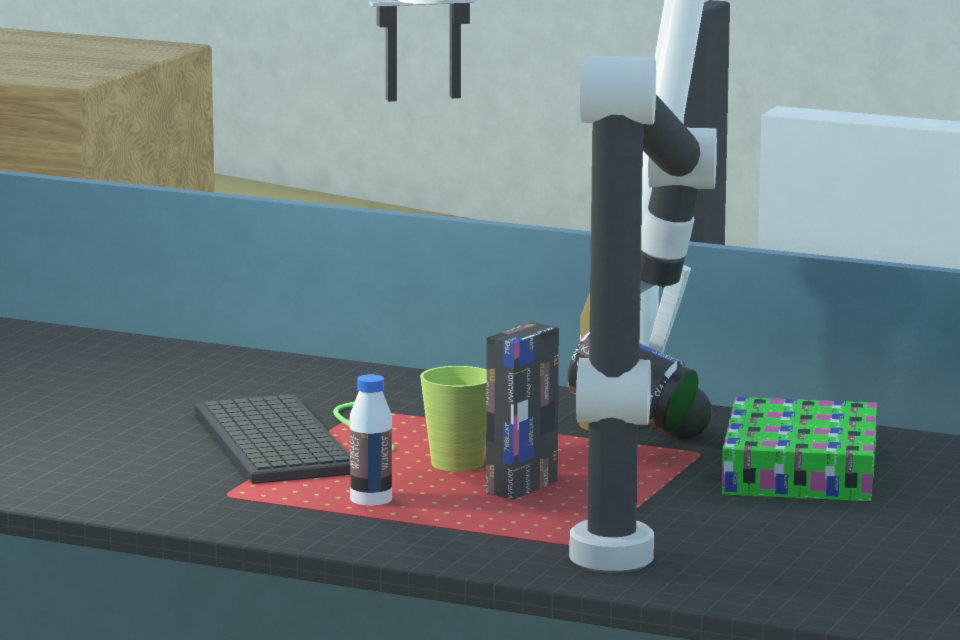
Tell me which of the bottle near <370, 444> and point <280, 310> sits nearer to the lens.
The bottle near <370, 444>, by the look of it.
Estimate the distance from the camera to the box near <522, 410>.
Close to 12.2 feet.
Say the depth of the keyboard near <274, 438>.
12.8 feet, roughly.
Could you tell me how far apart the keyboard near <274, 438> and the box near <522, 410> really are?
roughly 1.2 feet
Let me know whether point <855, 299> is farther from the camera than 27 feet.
nope
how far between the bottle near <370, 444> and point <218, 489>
Somewhere around 0.7 feet.
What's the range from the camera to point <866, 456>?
Around 12.2 feet.
